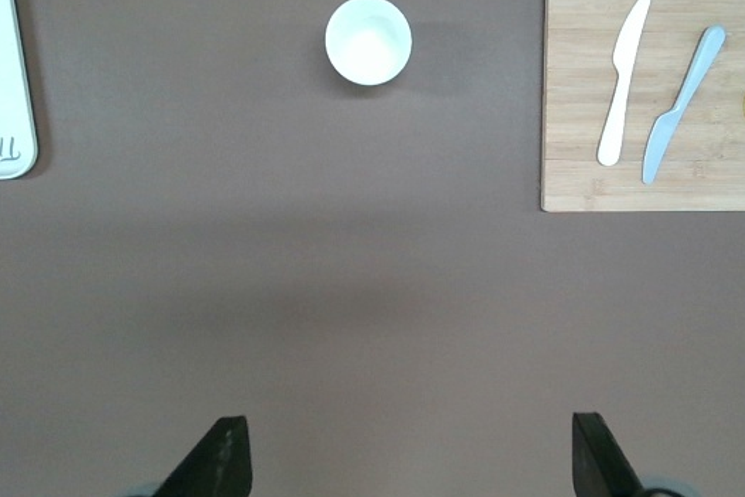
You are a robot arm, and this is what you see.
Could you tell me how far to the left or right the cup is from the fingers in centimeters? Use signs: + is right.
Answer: -5.9
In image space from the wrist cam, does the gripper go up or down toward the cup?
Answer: up
